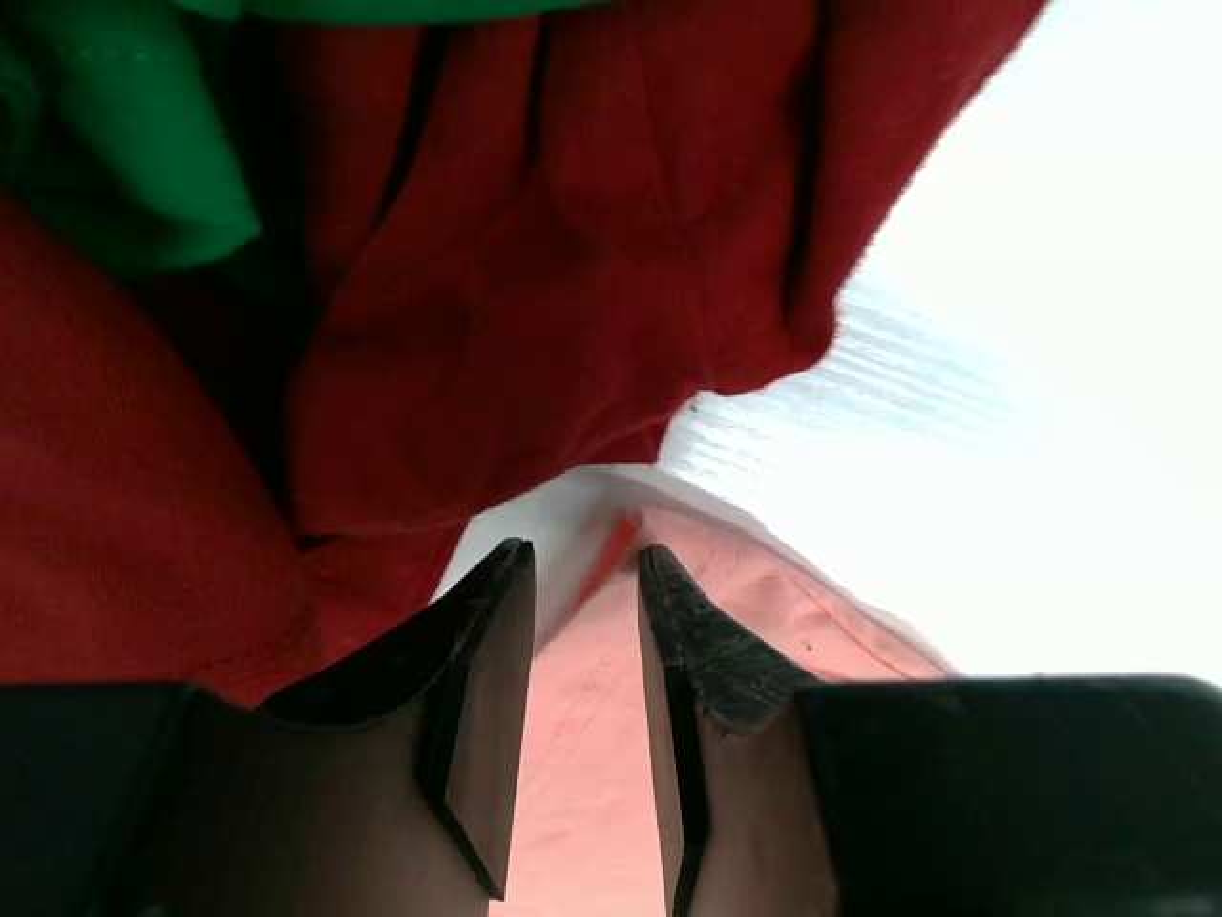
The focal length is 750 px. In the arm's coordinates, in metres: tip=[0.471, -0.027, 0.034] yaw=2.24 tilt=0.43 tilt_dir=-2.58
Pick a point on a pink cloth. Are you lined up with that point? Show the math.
Pink cloth: pixel (583, 860)
Where the gripper would land: (586, 513)
Offset right in the picture ≈ -0.005 m
Offset up in the picture ≈ -0.122 m
Picture right, in the arm's axes = (cos(yaw), sin(yaw)) = (cos(2.24), sin(2.24)) = (-0.620, 0.784)
Picture up, in the arm's axes = (-sin(yaw), cos(yaw)) = (-0.784, -0.620)
Move = offset right * picture right + offset up * picture up = -0.005 * (-0.620, 0.784) + (-0.122) * (-0.784, -0.620) = (0.099, 0.072) m
Target = tip + move = (0.471, -0.027) + (0.099, 0.072) = (0.570, 0.045) m
Distance to move = sqrt(0.099^2 + 0.072^2) = 0.122 m
Lined up (within 0.02 m)? 0.122 >= 0.02, so no
